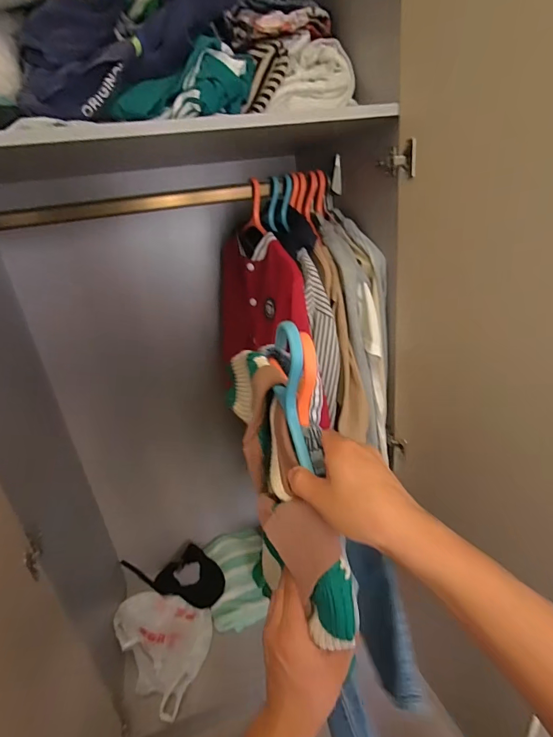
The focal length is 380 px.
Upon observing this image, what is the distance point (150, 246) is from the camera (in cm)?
117.9

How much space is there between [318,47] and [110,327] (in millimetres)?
918

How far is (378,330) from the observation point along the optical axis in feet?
2.65

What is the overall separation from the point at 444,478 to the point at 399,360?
10.80 inches

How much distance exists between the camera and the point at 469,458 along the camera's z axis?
2.611 ft

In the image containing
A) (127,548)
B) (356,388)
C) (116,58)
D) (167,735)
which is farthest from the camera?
(127,548)

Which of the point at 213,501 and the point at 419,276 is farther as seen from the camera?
the point at 213,501

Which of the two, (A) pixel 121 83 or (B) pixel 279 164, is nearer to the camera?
(A) pixel 121 83

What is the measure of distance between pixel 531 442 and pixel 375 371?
0.32 m

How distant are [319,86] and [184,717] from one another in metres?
1.58

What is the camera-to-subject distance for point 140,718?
1039 mm

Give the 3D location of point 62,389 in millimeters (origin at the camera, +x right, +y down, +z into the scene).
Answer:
(-647, 64, 1163)

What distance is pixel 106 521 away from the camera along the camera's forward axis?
1.33 m

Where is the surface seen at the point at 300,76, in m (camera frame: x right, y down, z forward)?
(0.046, -0.549, 0.724)

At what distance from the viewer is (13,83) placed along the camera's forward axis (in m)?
0.70

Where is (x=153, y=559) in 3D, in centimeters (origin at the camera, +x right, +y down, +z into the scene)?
(-44.9, 69.6, 140.1)

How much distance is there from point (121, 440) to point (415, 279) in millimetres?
1059

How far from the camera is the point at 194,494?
1438 millimetres

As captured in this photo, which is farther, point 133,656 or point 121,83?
point 133,656

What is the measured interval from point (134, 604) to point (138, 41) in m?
1.43

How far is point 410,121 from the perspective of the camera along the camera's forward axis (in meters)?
0.79

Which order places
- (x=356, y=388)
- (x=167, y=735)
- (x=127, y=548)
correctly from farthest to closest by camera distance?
(x=127, y=548) > (x=167, y=735) > (x=356, y=388)

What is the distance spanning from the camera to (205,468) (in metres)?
1.44
